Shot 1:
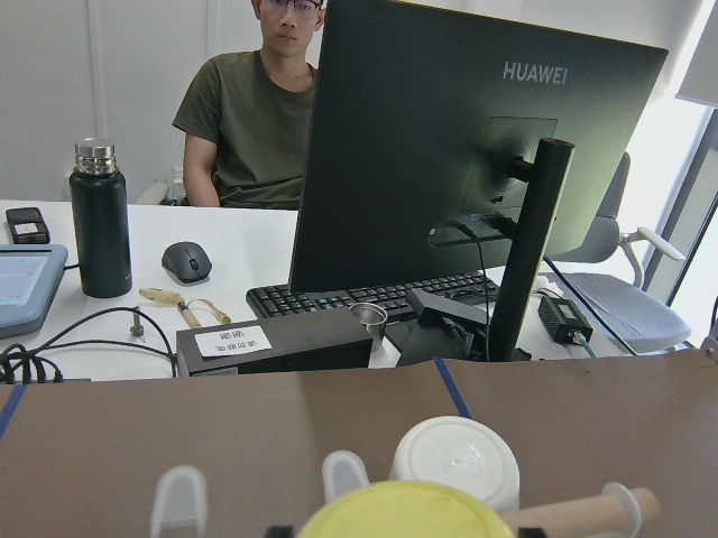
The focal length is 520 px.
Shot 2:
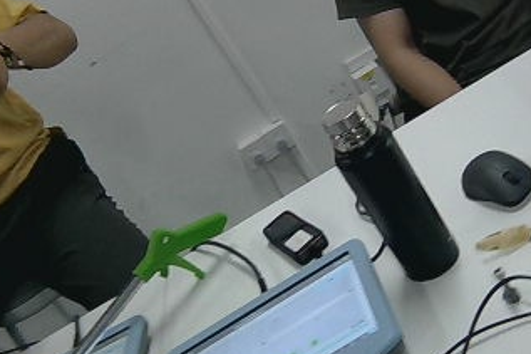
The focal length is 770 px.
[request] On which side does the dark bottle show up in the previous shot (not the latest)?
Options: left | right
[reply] left
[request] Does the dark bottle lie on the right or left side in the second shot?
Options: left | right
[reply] right
